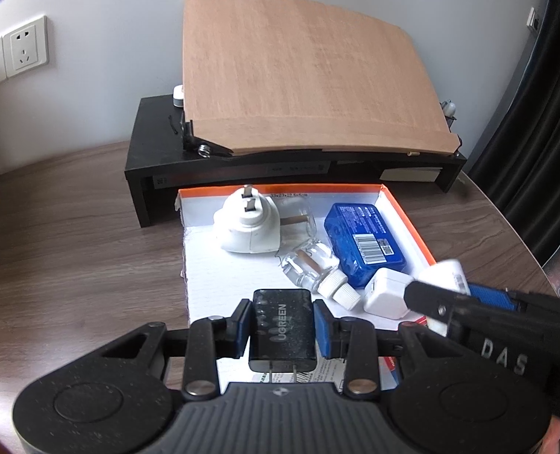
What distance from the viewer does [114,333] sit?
187mm

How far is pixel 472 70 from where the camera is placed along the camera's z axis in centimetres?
48.2

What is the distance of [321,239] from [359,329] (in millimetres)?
196

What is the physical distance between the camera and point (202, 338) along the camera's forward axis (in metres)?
0.084

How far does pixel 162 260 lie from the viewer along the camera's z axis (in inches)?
9.64

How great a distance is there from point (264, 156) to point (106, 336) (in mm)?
216

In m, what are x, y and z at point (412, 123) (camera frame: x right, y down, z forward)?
(0.182, -0.145, 0.330)

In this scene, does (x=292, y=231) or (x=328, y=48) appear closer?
(x=292, y=231)

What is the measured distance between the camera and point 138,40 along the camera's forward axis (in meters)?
0.284

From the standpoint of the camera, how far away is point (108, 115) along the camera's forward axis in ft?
1.132

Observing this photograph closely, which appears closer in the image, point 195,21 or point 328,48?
point 195,21

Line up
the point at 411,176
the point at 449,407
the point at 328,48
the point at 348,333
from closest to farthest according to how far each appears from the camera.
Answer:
the point at 449,407 → the point at 348,333 → the point at 328,48 → the point at 411,176

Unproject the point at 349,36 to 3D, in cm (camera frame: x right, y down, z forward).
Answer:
(10.0, -28.3, 32.2)

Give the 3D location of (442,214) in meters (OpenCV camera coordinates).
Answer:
(0.252, -0.023, 0.375)

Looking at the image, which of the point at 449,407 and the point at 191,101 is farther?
the point at 191,101

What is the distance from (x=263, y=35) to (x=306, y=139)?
0.160 m

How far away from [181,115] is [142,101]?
8.8cm

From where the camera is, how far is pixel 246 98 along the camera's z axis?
25.6 centimetres

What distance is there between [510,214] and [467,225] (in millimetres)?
467

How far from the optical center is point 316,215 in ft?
0.950

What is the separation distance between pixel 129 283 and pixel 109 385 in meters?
0.195

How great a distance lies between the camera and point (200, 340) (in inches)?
3.27

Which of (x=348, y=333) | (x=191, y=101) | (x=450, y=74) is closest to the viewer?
(x=348, y=333)
